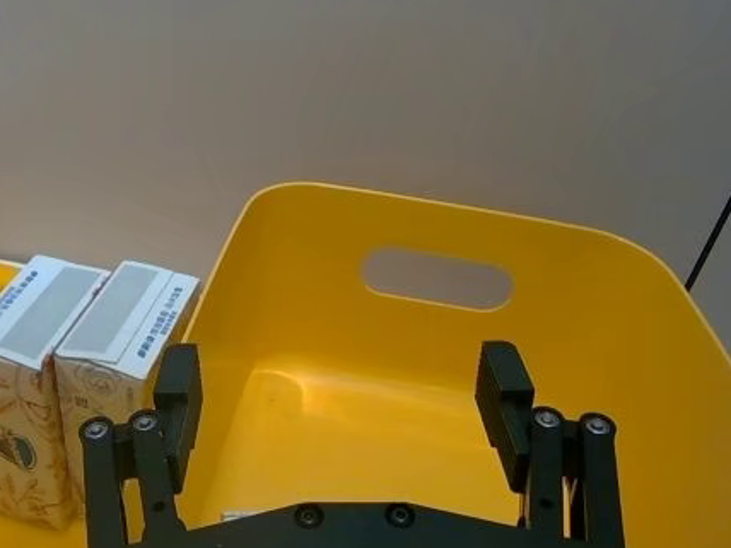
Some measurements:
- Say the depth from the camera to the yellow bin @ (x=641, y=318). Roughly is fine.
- 34 cm
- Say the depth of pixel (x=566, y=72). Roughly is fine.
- 35 cm
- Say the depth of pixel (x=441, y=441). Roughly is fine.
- 37 cm
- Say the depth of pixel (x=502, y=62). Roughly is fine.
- 34 cm
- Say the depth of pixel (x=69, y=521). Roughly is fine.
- 28 cm
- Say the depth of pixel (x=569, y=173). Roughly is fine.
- 38 cm
